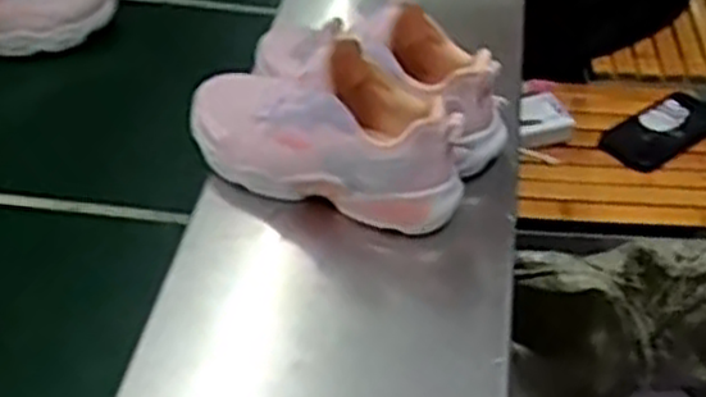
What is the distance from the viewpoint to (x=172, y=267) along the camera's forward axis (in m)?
0.644

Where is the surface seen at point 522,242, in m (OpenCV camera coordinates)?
(0.181, 0.047, 0.978)

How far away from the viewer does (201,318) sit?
0.606 m

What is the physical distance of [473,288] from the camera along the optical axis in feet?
2.176

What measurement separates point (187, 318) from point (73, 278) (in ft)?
0.368

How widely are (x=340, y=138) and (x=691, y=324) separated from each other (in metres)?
0.389

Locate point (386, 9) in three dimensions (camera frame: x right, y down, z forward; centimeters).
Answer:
(2.5, -13.6, 67.7)

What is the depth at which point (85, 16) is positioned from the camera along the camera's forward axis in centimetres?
86.9

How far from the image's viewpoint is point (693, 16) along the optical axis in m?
1.354

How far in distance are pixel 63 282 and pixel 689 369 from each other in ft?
1.833

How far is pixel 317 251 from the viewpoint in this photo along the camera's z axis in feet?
2.296

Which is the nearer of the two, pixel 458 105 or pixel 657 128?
pixel 458 105

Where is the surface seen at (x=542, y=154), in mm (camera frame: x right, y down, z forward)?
(214, -50, 1037)

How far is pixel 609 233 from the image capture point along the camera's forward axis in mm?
970

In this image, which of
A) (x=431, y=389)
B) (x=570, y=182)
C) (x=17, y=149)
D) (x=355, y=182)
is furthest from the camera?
(x=570, y=182)

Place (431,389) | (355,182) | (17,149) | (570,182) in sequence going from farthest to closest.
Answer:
1. (570,182)
2. (17,149)
3. (355,182)
4. (431,389)

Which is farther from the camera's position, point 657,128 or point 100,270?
point 657,128

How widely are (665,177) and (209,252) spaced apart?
56.6 cm

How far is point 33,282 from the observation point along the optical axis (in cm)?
68.5

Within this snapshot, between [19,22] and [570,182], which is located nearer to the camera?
[19,22]

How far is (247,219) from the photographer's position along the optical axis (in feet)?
2.324

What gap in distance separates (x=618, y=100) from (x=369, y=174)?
1.966 feet

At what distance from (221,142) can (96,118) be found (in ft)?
0.540
